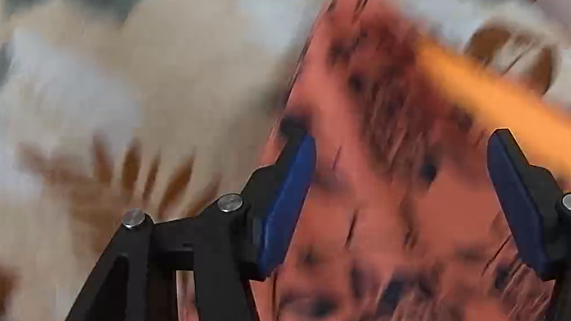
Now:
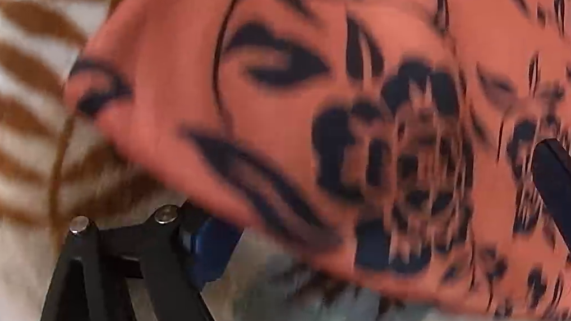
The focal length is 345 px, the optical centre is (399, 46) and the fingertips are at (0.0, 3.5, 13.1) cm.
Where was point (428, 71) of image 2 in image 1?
[409, 282]
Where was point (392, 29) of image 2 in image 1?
[377, 263]
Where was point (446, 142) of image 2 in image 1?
[435, 314]
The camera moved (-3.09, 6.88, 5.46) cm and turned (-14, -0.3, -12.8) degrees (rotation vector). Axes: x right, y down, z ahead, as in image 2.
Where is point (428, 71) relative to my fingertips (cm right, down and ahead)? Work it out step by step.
Same point in image 1: (409, 282)
Lens distortion: too large to triangulate
Depth ~ 11.4 cm
Right of the camera = (x - centre x) * depth / focal length = (428 - 399) * 11.4 / 345 = 1.0 cm
Down from the camera = (y - centre y) * depth / focal length = (71 - 46) * 11.4 / 345 = 0.8 cm
From the fingertips = (right, down, depth) - fingertips = (1.0, 0.8, 11.4) - (0.0, 3.5, 13.1) = (1.0, -2.7, -1.7) cm
Between the fingers? no
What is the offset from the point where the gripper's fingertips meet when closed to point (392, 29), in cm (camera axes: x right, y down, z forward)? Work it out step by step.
Same point in image 1: (377, 263)
Lens distortion: too large to triangulate
Depth ~ 11.1 cm
Right of the camera = (x - centre x) * depth / focal length = (392 - 399) * 11.1 / 345 = -0.2 cm
Down from the camera = (y - centre y) * depth / focal length = (29 - 46) * 11.1 / 345 = -0.5 cm
From the fingertips = (right, down, depth) - fingertips = (-0.2, -0.5, 11.1) - (0.0, 3.5, 13.1) = (-0.2, -4.0, -2.0) cm
Between the fingers? no
